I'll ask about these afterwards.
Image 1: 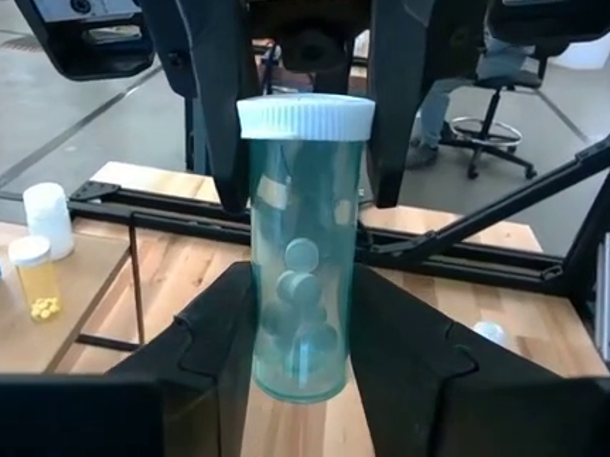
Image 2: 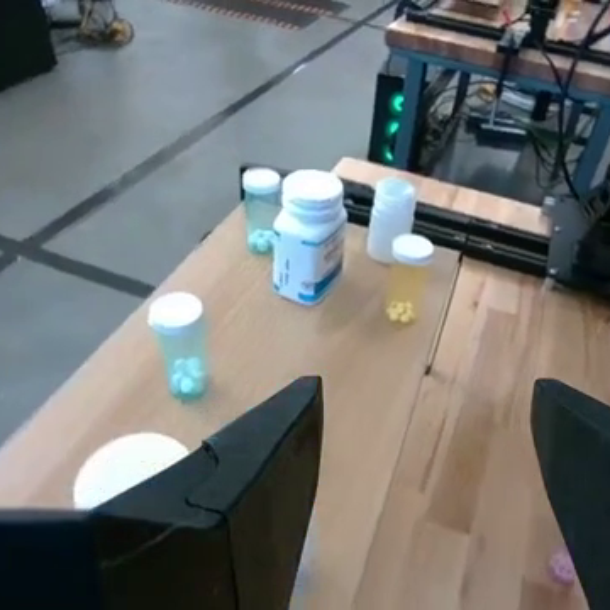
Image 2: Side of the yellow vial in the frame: right.
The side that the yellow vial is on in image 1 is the left.
